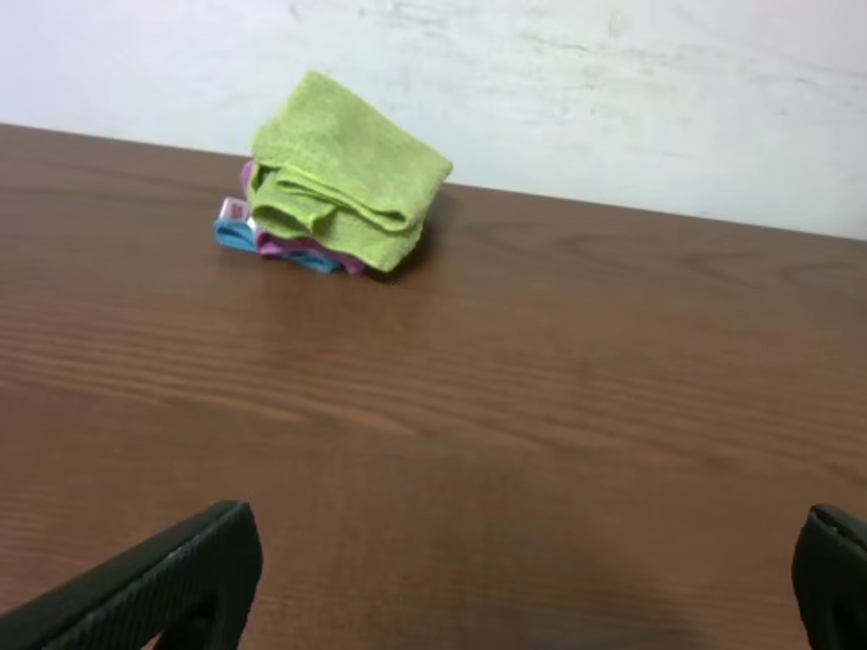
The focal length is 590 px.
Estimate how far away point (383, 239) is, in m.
0.414
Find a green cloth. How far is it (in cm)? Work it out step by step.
Location: (347, 179)
Opposite edges: (260, 129), (419, 235)
Size in the image = sqrt((419 - 260)**2 + (235 - 129)**2) = 191 px
True size ~ 13.4 cm
Distance = focal length * true size / size in the image = 590 * 13.4 / 191 = 41.4 cm
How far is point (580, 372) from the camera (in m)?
0.385
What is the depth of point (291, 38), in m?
0.551
